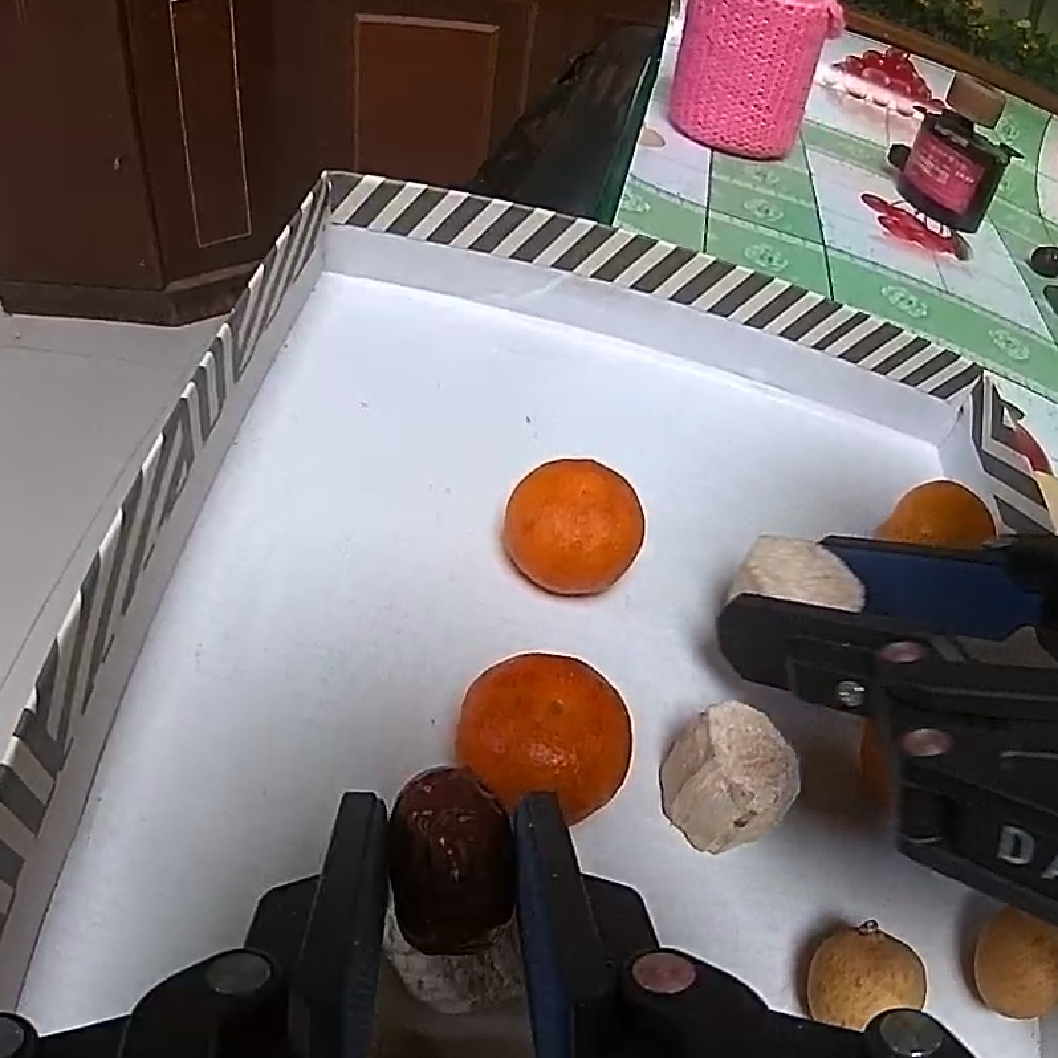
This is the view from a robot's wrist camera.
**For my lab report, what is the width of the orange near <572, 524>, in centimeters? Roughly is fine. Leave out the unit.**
3

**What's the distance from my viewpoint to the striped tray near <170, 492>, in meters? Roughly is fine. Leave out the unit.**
0.16

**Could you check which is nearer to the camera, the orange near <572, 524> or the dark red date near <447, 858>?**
dark red date

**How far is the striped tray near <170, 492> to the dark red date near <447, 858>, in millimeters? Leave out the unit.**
92

